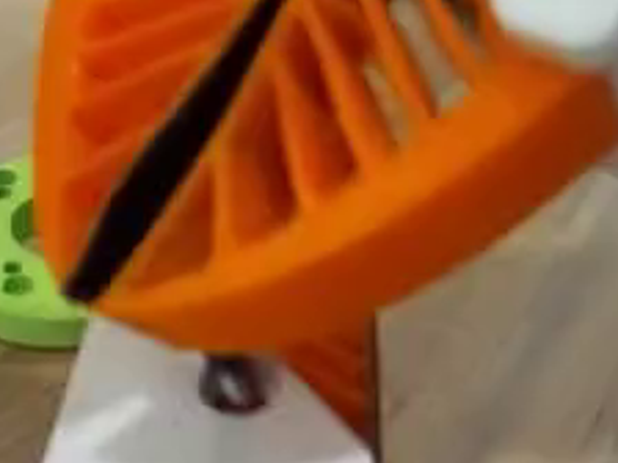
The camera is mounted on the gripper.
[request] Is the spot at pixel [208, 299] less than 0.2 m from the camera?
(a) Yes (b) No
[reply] a
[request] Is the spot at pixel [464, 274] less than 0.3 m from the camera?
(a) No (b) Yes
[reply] a
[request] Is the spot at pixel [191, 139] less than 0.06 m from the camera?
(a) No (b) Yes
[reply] a
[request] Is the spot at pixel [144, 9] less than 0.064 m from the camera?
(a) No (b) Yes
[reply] a
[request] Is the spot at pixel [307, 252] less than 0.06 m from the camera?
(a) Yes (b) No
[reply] b
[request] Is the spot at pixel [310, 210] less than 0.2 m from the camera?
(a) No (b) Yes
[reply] b
